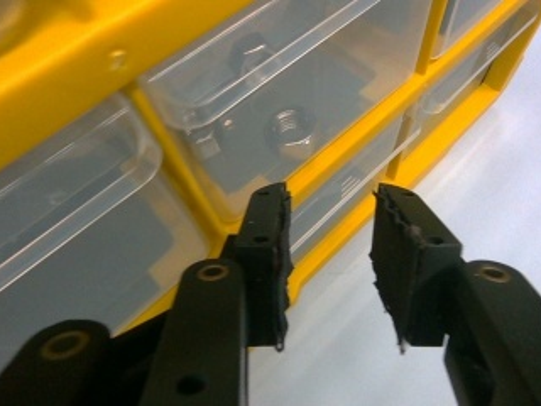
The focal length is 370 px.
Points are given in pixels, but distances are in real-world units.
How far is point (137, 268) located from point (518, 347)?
0.103 metres

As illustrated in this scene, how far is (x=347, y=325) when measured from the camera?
236 millimetres

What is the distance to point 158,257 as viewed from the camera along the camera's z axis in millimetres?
124

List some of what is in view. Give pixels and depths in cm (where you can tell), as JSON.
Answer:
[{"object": "clear drawer", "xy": [278, 109]}, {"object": "nut", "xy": [291, 132], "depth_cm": 13.3}]

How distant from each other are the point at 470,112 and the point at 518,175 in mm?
61

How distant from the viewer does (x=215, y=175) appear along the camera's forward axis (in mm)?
113

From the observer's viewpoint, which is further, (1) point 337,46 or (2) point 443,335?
(1) point 337,46

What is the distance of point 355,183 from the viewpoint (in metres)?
0.177

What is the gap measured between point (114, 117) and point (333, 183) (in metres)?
0.112

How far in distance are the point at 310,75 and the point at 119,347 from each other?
0.312 ft

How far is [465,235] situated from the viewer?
0.252 m

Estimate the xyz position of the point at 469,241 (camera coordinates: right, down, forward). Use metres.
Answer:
(0.141, 0.027, 0.250)

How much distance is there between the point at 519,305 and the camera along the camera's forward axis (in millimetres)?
58

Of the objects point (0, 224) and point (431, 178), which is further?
point (431, 178)

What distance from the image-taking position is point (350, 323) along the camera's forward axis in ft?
0.775

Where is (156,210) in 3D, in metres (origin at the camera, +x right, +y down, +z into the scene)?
(-0.033, 0.002, 0.109)

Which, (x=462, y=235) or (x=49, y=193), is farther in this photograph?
(x=462, y=235)

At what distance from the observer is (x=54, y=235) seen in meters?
0.071
